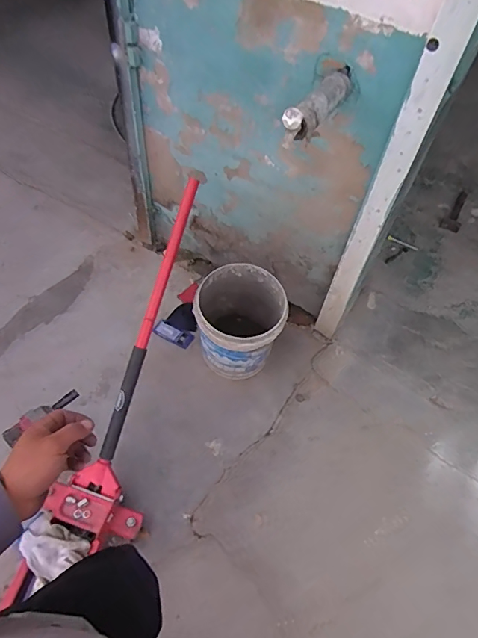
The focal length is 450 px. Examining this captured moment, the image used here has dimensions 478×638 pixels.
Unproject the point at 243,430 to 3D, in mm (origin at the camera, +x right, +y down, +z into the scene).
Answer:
(15, 399, 1606)

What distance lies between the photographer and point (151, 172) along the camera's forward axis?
68.09 inches

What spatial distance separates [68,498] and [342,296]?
108.8 centimetres

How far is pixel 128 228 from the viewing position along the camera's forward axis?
207.5cm

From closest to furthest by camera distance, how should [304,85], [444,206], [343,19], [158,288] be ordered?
[343,19] → [304,85] → [158,288] → [444,206]

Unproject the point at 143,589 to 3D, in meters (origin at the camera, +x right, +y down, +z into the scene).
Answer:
(-0.187, 0.530, 0.881)

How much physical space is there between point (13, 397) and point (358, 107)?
148.5 centimetres

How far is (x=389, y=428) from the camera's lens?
1.620 metres

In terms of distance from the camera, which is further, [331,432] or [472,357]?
[472,357]

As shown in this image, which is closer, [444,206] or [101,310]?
[101,310]

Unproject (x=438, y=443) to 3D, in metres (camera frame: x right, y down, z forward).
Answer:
(0.713, 0.444, 1.603)

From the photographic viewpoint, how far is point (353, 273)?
4.929 feet

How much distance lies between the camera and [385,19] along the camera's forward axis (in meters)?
0.999

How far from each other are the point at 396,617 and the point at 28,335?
1.572 meters

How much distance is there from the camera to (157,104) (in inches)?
59.41

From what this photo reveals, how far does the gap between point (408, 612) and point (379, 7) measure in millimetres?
1597

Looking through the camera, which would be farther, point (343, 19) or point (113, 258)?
point (113, 258)

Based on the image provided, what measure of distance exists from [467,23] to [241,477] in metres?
1.360

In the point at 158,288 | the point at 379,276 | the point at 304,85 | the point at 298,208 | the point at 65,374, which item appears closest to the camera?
the point at 304,85

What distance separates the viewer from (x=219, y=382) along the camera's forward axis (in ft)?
5.510

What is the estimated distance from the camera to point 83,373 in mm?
1688

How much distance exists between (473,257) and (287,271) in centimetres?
100.0

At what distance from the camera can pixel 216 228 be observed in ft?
5.837
